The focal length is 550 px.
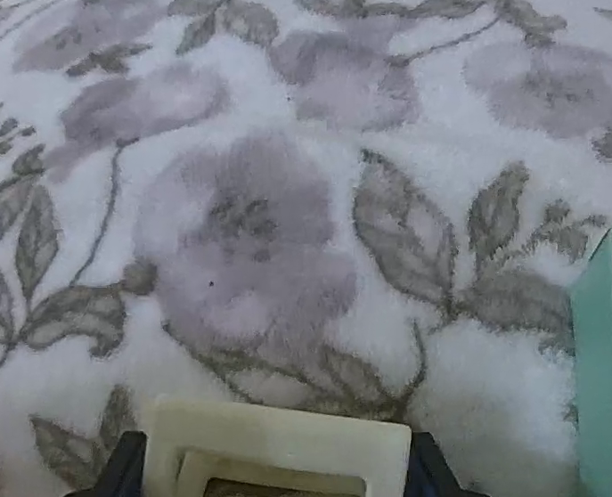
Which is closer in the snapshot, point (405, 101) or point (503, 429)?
point (503, 429)

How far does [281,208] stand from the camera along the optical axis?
0.536 ft

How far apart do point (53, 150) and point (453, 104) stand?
14.7cm

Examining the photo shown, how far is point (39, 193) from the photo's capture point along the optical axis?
6.99 inches

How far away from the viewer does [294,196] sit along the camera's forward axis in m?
0.165

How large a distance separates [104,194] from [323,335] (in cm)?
8.9

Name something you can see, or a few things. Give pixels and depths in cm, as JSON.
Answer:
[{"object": "teal box", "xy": [599, 386], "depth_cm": 10.7}]

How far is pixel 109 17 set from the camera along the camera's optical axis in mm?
240

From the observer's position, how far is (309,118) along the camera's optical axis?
0.184 metres

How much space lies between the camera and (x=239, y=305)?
14.7 cm

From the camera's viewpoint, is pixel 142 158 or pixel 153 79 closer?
pixel 142 158

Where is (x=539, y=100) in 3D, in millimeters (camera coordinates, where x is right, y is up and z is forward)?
(85, 55, 183)

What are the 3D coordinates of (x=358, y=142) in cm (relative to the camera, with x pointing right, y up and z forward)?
(1.7, 3.4, 17.5)

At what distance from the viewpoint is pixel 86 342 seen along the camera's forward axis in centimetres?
14.4

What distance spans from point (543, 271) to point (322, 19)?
140 millimetres

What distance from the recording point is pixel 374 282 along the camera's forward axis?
147 millimetres

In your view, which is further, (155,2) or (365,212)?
(155,2)

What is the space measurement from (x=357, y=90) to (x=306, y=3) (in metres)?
0.066
